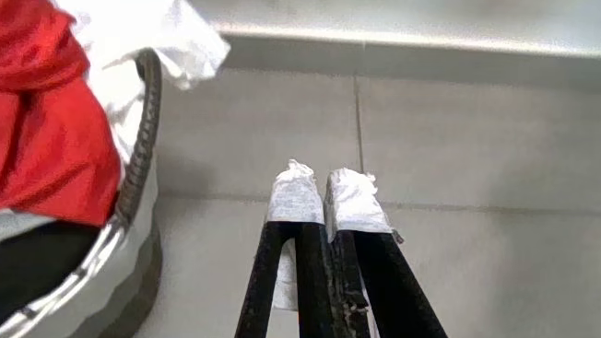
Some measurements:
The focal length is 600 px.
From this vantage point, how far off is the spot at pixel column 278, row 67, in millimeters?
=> 924
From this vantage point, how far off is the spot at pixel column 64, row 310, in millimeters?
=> 403
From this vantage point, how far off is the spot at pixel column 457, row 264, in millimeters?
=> 787
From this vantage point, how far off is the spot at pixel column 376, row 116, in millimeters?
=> 907
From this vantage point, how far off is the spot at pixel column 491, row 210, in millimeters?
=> 836
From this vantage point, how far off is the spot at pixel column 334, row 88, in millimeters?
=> 927
